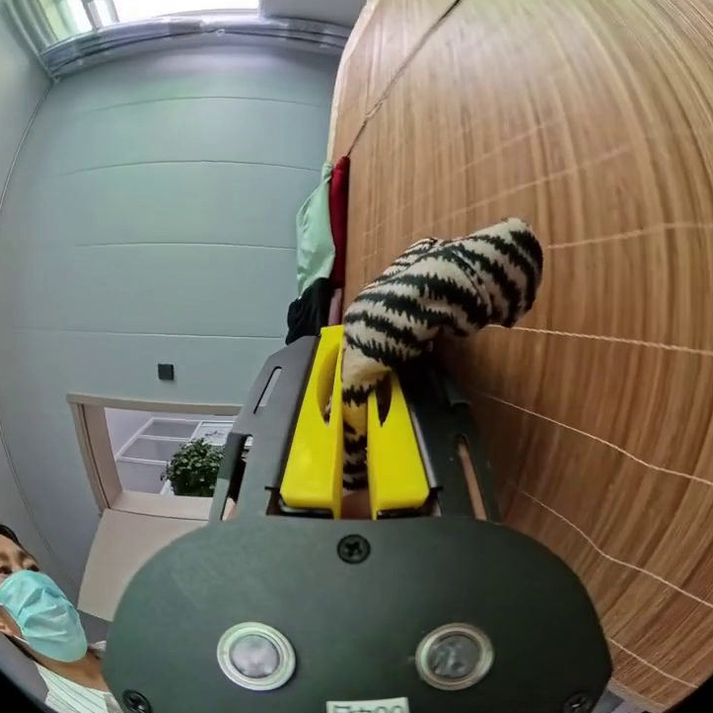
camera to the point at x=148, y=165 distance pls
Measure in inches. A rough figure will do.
41 inches from the camera.
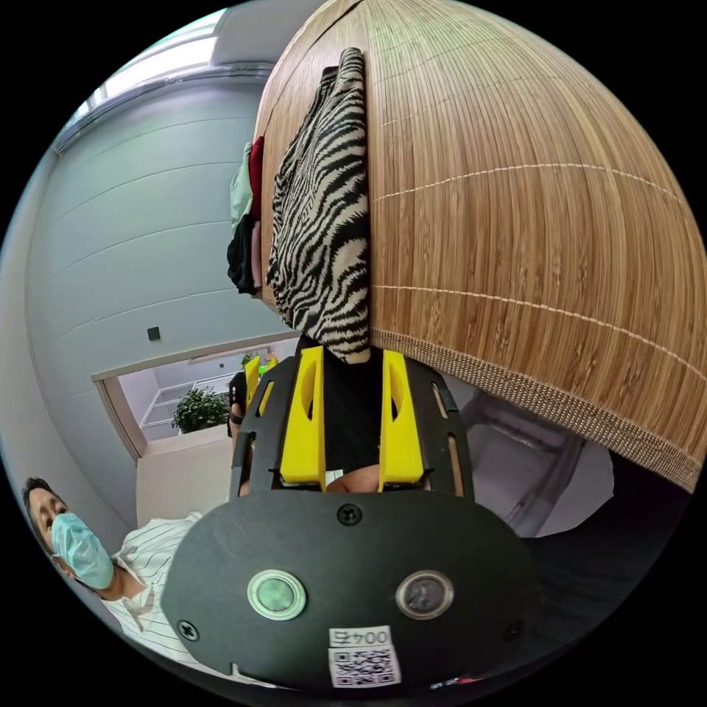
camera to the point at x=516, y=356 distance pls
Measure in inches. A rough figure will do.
3 inches from the camera.
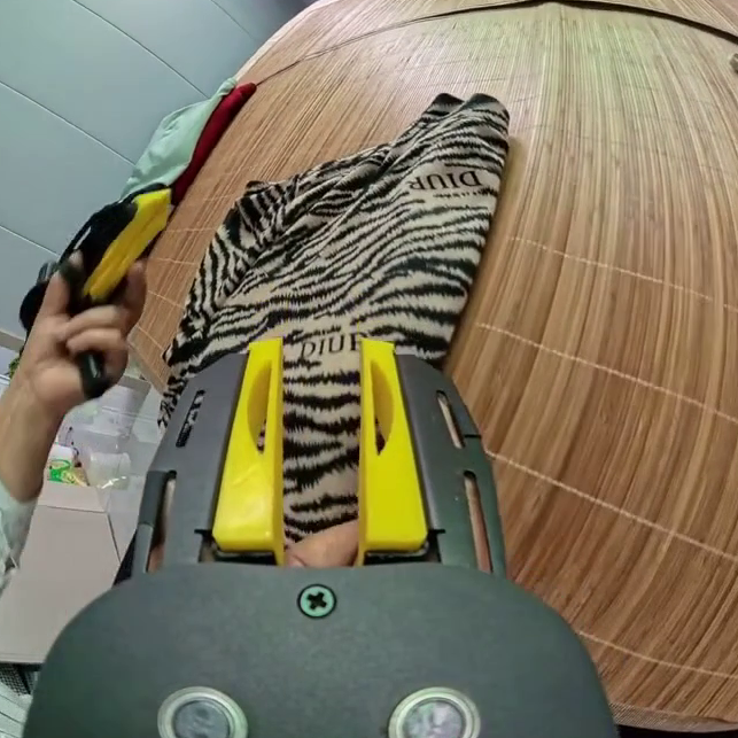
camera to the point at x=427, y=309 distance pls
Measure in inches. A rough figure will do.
7 inches from the camera.
